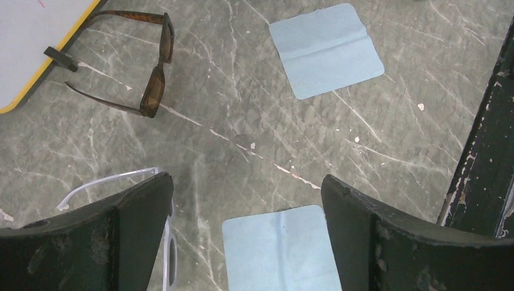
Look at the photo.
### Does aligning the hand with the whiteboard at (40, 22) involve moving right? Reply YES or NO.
NO.

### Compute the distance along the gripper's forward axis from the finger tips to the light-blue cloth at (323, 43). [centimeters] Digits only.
28.7

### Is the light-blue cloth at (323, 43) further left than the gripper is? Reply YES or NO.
NO.

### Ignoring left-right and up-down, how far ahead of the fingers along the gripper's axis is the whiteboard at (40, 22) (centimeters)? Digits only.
26.4

